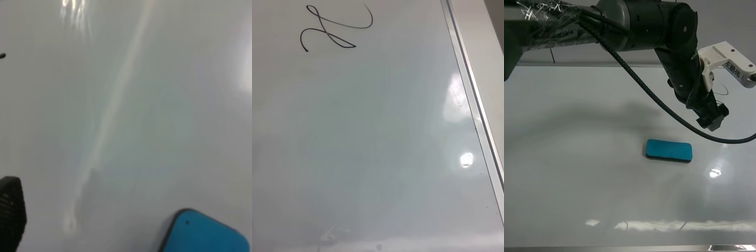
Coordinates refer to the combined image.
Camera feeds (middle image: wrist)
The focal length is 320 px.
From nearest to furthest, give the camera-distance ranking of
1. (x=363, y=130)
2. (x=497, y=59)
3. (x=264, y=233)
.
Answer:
(x=264, y=233) → (x=363, y=130) → (x=497, y=59)

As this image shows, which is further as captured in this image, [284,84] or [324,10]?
[324,10]

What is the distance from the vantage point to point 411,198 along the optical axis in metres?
0.401

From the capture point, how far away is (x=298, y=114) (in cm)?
47.3

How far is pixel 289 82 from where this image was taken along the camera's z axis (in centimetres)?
51.0

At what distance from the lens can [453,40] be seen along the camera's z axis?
591mm

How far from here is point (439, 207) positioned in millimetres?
395

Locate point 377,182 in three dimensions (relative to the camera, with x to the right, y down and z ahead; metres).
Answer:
(-0.001, 0.073, 0.412)

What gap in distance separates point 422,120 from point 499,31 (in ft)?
2.008

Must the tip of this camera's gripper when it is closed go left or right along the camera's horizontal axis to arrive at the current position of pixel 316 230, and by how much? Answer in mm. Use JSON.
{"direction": "left", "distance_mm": 73}

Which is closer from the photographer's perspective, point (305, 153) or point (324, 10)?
point (305, 153)

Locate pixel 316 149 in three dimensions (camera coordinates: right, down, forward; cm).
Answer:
(-8.4, 3.3, 43.7)

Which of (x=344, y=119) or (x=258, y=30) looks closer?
(x=344, y=119)

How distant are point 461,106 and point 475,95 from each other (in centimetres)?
3.6

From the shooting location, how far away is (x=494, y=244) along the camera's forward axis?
1.218ft

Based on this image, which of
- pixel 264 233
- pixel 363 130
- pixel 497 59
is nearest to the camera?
pixel 264 233

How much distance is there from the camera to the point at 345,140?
44.8cm

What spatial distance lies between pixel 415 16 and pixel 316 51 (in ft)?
0.702

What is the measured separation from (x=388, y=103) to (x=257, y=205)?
23.3 centimetres

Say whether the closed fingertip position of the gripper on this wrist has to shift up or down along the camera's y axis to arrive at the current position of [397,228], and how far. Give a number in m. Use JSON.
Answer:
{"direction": "down", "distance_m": 0.090}

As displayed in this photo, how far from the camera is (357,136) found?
454 millimetres

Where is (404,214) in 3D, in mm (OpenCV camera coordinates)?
(31, 107, 387)

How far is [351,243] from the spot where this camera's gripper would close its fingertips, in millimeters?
267

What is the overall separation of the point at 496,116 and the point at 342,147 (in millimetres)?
238

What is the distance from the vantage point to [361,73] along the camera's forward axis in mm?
530

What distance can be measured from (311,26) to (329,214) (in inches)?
14.44

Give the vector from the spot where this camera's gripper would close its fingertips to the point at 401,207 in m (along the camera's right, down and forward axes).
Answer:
(0.028, 0.070, 0.273)
